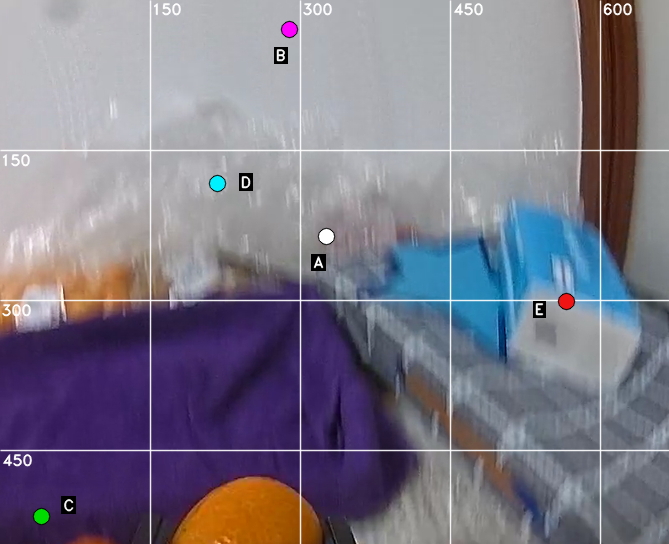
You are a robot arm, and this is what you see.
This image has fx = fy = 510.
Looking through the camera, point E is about 29.6 cm away.
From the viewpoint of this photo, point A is 49.0 cm away.
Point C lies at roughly 19.7 cm from the camera.
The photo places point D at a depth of 49.5 cm.
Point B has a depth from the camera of 49.2 cm.
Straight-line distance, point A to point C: 35.5 cm.
